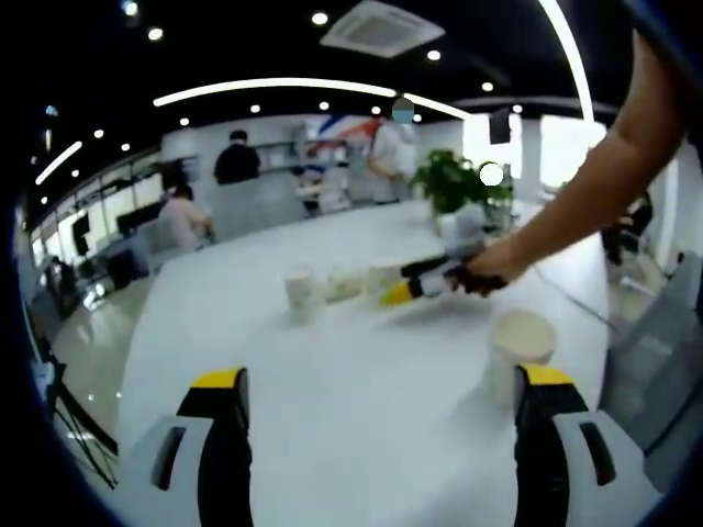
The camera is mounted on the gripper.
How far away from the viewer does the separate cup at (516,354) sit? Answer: about 16.2 cm
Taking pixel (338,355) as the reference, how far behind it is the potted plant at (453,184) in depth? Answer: about 39.9 cm
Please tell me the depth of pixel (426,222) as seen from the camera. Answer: about 96.1 cm
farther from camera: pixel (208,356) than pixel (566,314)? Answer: no
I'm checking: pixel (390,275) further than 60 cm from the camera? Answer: no
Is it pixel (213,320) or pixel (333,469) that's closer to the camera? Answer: pixel (333,469)
